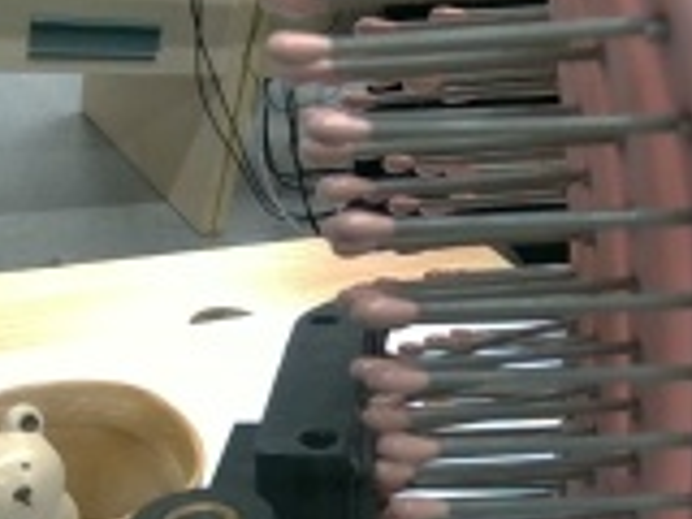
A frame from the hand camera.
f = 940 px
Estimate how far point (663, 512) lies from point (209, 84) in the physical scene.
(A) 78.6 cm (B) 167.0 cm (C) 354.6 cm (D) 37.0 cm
B
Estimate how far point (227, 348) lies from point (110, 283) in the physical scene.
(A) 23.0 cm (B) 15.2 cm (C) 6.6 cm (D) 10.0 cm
D
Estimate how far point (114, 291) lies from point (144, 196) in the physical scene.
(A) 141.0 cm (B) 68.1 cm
A
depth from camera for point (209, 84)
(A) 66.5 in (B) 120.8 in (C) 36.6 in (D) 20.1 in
A
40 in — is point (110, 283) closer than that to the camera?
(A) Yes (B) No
A
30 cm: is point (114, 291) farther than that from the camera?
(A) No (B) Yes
B
